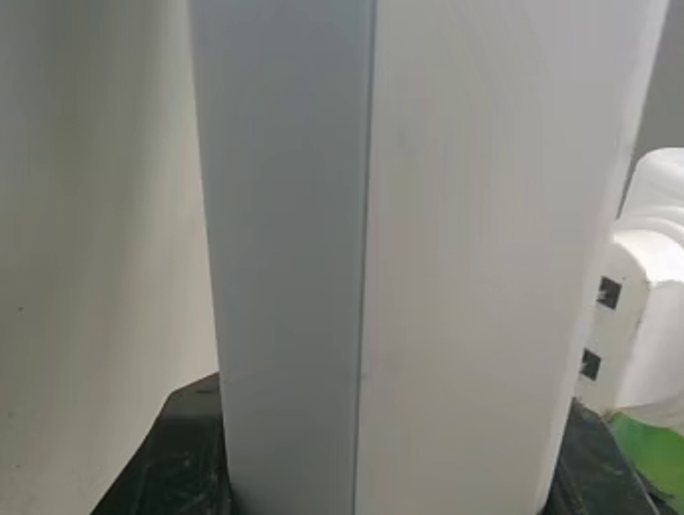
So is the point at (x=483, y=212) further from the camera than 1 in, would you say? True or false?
true
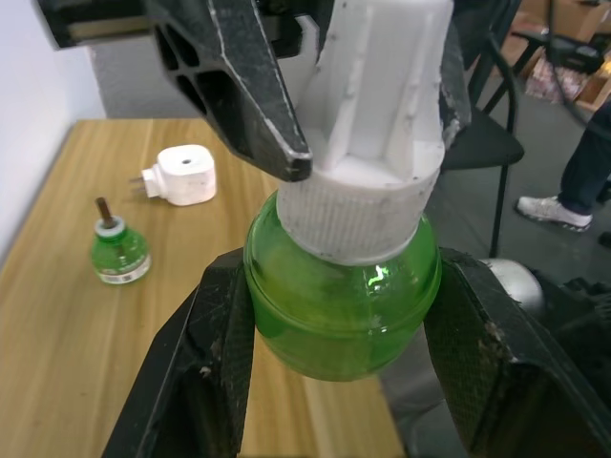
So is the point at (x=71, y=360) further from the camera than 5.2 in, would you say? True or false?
true
